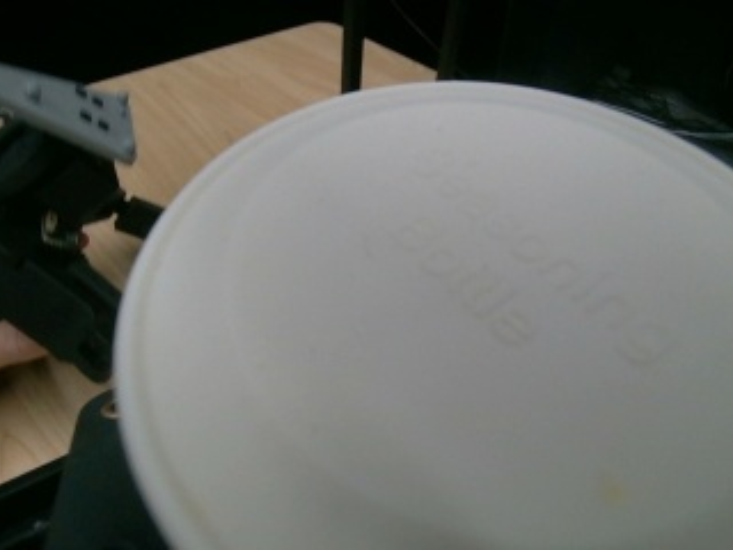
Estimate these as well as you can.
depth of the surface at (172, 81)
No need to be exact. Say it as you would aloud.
forty-six centimetres
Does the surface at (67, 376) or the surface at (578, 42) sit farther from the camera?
the surface at (578, 42)
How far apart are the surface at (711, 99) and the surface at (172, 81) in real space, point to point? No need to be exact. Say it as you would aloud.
one hundred ninety-seven centimetres
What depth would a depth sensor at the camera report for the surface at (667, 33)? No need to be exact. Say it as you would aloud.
one hundred seventy-six centimetres
